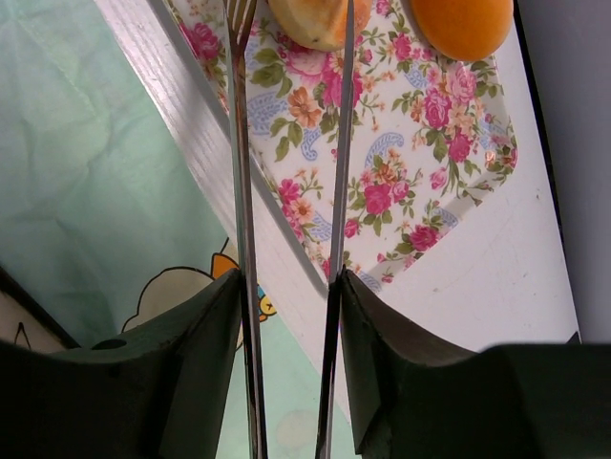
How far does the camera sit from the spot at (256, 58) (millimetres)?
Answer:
216 mm
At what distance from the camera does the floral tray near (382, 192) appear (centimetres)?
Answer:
27.6 cm
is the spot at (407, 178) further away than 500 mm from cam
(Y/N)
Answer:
N
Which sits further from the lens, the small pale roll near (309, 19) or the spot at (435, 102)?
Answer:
the spot at (435, 102)
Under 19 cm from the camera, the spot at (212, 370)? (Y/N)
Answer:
Y
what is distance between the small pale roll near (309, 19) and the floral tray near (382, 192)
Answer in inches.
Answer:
5.0 in
